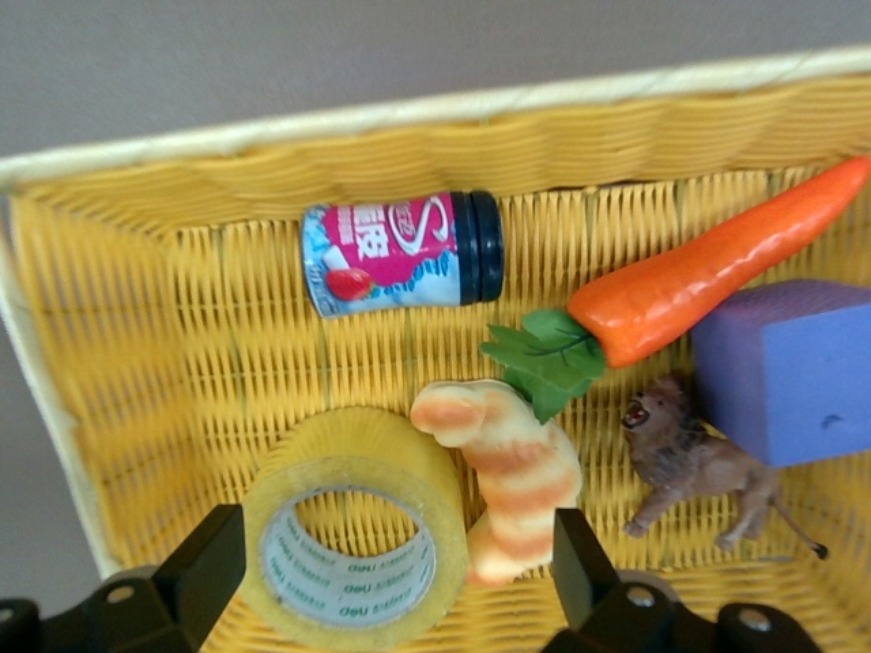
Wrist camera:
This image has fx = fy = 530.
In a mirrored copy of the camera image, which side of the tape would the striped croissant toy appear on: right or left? left
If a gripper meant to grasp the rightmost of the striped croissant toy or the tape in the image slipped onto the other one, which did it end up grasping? the tape
